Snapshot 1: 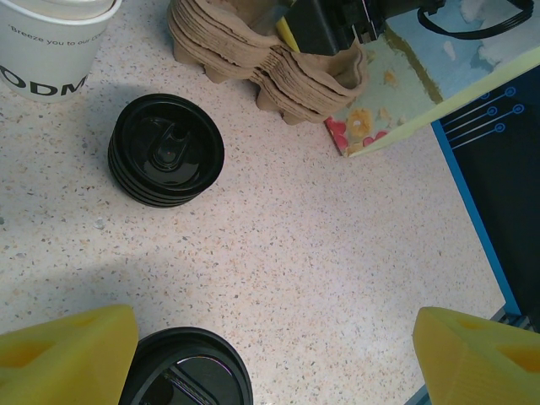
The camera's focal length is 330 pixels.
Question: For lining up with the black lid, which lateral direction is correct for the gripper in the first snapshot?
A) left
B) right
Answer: A

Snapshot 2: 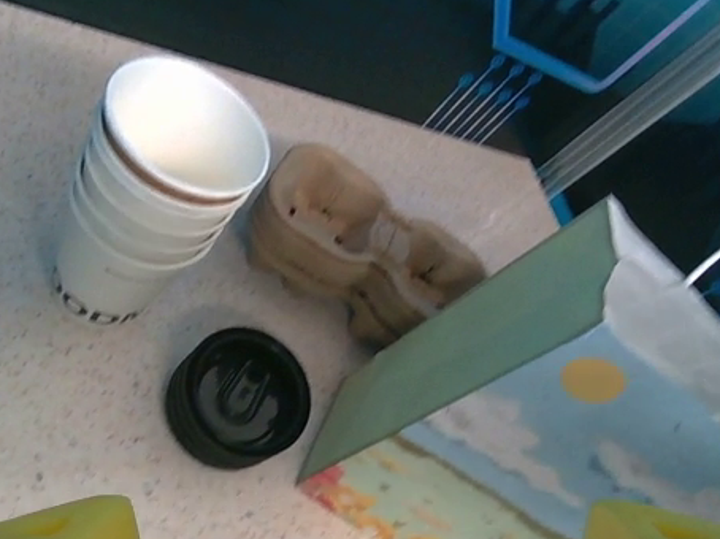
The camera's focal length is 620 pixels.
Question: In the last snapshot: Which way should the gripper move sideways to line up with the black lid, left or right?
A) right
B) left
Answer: B

